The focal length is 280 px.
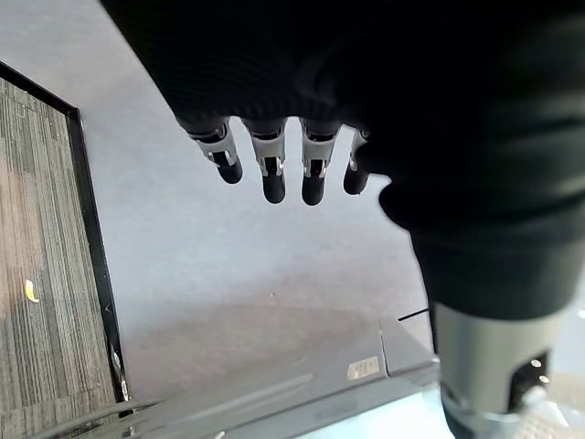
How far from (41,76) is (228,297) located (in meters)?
0.900

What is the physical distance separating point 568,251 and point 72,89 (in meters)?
1.282

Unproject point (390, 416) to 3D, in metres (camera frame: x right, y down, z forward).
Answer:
(0.047, 0.089, 0.142)

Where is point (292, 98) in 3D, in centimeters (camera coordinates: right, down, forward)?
(-0.1, -3.0, 6.0)

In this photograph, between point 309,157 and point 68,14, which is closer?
point 309,157

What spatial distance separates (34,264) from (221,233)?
0.469 meters

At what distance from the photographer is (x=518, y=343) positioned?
55 millimetres

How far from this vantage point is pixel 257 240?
71.9 cm

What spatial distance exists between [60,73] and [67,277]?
63.8cm

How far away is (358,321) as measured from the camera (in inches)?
25.13

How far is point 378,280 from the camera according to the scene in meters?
0.646

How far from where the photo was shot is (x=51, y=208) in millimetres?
817

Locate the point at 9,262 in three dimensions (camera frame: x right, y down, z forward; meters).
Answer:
(-0.677, 0.057, 0.664)

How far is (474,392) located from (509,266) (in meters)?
0.032

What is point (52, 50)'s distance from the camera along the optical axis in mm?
813

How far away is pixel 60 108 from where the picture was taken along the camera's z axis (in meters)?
0.924

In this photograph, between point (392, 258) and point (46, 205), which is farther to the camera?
point (46, 205)

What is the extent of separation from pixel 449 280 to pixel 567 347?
71.3 centimetres

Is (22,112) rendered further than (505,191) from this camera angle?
Yes

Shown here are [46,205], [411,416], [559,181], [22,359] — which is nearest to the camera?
[559,181]

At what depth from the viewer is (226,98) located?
0.063m

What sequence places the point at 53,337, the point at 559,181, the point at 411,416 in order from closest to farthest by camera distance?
the point at 559,181
the point at 411,416
the point at 53,337

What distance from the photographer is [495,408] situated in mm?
61
